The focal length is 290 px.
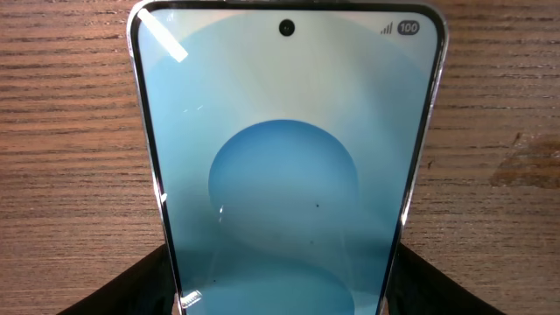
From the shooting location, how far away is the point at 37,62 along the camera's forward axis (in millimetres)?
72

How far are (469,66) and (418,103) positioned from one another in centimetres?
1.7

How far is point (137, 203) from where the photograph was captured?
89mm

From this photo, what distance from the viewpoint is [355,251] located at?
8.8cm

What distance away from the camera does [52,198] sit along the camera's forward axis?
3.44 inches

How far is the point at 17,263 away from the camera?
9.8cm

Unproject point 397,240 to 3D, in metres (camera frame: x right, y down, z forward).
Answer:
(0.036, 0.025, 0.087)

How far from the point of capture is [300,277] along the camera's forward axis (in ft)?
0.30

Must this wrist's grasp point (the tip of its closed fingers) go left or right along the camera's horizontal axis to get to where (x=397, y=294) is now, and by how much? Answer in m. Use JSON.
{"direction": "right", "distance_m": 0.036}

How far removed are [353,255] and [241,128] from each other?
0.173 feet

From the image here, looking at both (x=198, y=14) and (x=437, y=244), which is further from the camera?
(x=437, y=244)

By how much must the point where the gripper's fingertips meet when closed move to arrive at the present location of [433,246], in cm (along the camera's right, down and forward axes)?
(5.3, -0.3, 0.1)

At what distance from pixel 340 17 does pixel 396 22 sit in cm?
1.3

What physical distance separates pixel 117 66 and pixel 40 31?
19 millimetres

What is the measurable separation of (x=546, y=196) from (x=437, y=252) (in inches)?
1.46

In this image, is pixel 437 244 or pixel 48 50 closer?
pixel 48 50

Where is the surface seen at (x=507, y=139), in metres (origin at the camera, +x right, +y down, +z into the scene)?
(0.065, -0.005, 0.081)

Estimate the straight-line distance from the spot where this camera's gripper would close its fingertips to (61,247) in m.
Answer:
0.07

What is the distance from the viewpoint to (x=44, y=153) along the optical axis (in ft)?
0.27

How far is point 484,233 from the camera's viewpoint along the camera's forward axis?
95 millimetres

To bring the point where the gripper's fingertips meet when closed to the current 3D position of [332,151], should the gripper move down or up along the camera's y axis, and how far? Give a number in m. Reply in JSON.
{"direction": "up", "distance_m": 0.035}

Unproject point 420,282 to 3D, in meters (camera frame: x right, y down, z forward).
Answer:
(0.035, 0.031, 0.070)

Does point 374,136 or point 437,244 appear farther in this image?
point 437,244

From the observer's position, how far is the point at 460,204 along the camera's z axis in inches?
3.53

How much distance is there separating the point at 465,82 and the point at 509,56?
0.039 feet
